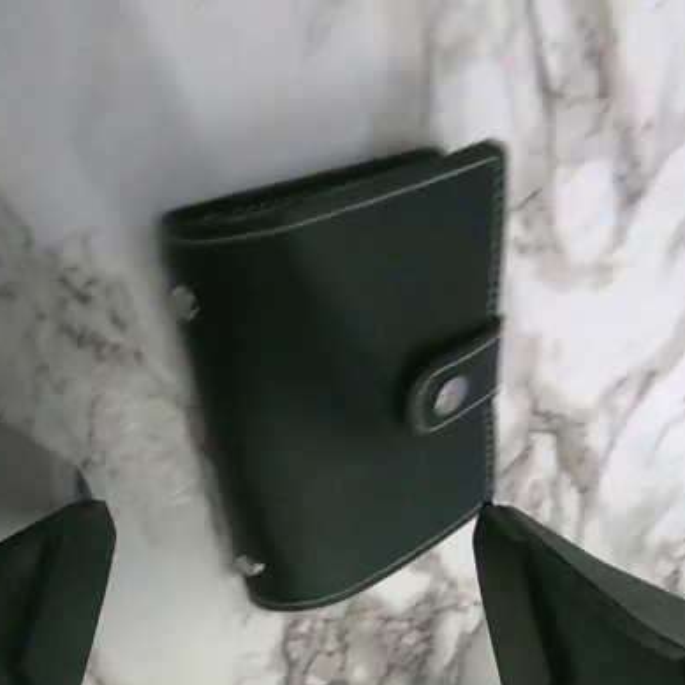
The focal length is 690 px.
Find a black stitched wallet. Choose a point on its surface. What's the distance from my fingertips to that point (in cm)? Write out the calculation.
Where the fingertips would meet: pixel (291, 518), depth ≈ 14.9 cm
Black stitched wallet: pixel (335, 294), depth ≈ 13.3 cm
Forward = object depth - fingertip depth = 13.3 - 14.9 = -1.6 cm
Right of the fingertips ≈ 0.9 cm
Down from the fingertips ≈ -4.5 cm
Total distance = √(forward² + right² + down²) = √((-1.6)² + 0.9² + (-4.5)²) = 4.9 cm
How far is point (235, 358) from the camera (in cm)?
13.3
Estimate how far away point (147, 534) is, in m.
0.162
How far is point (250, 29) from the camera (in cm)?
12.0
